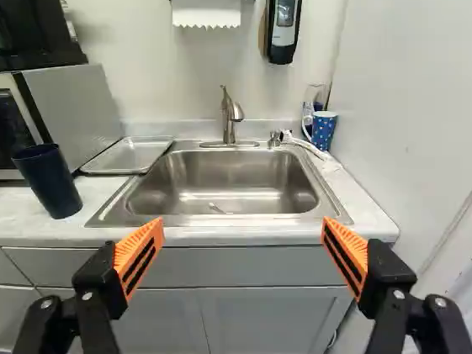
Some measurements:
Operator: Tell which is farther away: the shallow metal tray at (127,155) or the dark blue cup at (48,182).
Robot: the shallow metal tray
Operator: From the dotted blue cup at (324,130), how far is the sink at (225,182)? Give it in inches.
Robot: 17 in
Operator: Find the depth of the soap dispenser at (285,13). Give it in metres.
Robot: 0.60 m
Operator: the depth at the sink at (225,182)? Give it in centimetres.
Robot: 83 cm
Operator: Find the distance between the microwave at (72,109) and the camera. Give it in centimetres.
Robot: 60 cm
